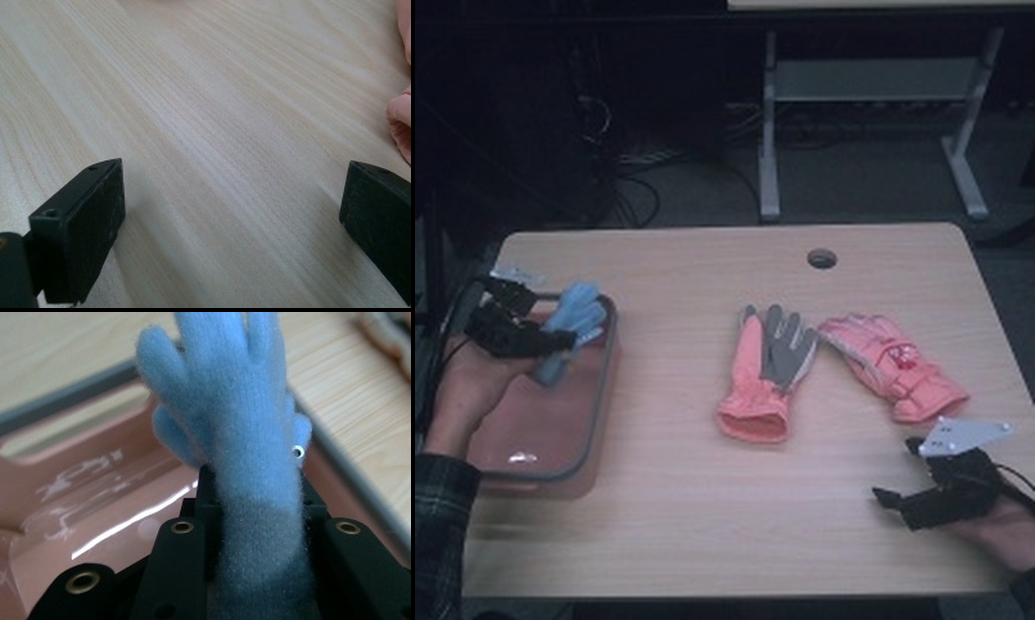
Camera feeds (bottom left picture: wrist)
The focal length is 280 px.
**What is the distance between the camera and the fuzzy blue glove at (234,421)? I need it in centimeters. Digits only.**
8.4

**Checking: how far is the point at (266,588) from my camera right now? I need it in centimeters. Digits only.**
7.1

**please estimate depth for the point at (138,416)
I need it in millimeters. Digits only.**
178

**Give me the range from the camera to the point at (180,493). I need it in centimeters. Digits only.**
20.9

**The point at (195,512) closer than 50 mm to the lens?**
No

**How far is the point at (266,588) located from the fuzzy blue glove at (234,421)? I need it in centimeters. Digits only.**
4.7

